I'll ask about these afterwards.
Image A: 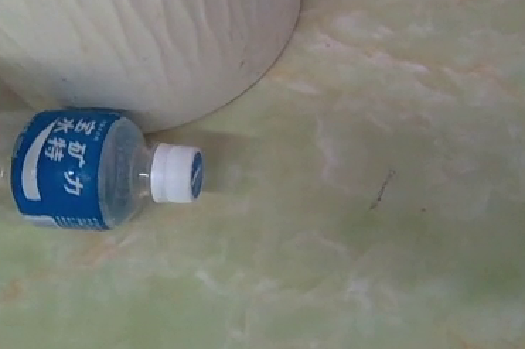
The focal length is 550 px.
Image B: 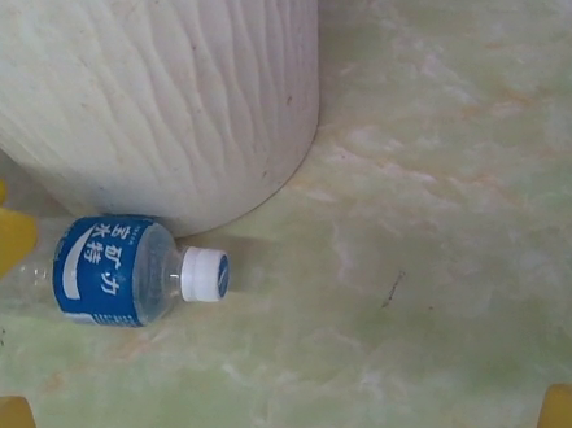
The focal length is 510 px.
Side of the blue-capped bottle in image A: left.
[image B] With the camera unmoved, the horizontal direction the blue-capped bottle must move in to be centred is right.
